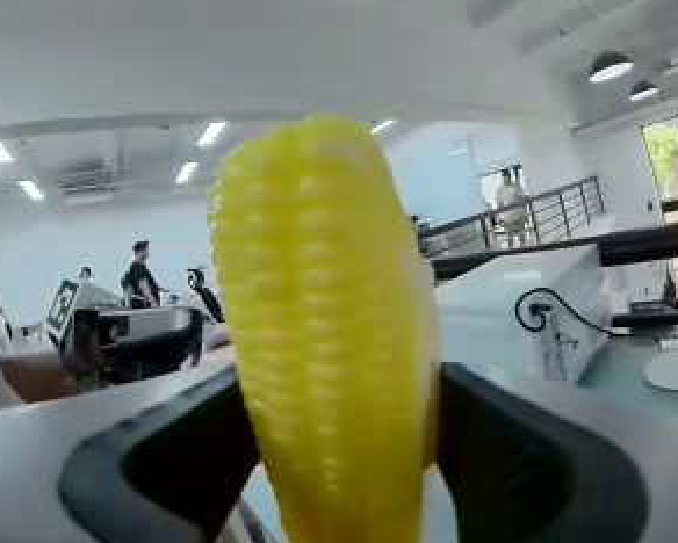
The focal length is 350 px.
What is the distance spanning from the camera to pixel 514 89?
423.4 cm

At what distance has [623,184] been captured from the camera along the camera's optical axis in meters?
5.788

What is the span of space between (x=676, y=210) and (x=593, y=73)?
193.80 inches

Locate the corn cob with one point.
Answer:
(323,346)

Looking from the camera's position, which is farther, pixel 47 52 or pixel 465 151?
pixel 465 151

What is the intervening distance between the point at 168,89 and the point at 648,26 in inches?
278.69

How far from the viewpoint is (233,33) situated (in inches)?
81.47

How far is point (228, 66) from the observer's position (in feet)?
6.800

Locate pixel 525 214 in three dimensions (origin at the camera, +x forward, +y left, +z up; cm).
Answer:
(460.4, -267.2, 72.4)

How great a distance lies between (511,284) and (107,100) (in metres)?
2.200

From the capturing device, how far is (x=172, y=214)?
5.968 m

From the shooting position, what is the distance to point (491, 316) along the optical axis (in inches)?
23.07

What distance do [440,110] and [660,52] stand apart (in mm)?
5001

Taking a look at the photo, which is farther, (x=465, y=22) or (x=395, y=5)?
(x=465, y=22)

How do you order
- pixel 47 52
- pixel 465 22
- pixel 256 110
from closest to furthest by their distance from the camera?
1. pixel 47 52
2. pixel 256 110
3. pixel 465 22

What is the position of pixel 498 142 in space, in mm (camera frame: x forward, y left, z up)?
(5152, -2632, 2030)

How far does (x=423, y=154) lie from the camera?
5919 millimetres

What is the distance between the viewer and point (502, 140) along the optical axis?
5104mm
